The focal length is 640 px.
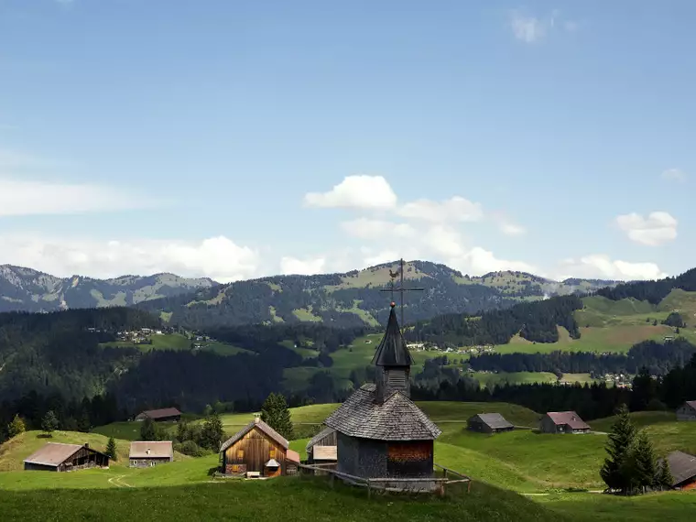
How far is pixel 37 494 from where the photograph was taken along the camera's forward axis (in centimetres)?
4043

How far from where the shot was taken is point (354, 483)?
42.8m

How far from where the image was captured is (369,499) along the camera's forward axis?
4060 centimetres

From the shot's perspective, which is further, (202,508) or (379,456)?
(379,456)

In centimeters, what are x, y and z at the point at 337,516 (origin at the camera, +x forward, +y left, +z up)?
(3688, 60, -1474)

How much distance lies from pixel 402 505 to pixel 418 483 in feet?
10.9

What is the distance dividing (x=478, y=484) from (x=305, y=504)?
1408 centimetres

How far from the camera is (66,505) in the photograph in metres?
36.4

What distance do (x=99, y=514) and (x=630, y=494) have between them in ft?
202

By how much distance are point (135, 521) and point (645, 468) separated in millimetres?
64811

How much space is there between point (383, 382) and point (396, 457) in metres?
5.68

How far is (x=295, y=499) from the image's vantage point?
39944 mm

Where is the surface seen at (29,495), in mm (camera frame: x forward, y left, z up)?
(38997, 19304, -14310)

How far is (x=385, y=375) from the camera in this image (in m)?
47.6

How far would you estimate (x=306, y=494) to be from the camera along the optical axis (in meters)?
41.3

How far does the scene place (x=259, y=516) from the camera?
35.9 meters

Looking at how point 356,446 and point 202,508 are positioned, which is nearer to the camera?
point 202,508

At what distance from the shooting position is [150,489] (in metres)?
44.1

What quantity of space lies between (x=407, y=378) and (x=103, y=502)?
22.2 m

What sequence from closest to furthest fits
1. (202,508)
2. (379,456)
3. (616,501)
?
1. (202,508)
2. (379,456)
3. (616,501)

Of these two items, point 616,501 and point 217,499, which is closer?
point 217,499

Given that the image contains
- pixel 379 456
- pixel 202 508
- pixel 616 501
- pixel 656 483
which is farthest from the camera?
pixel 656 483

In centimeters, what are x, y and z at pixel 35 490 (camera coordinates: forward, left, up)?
(4384, 2132, -1571)
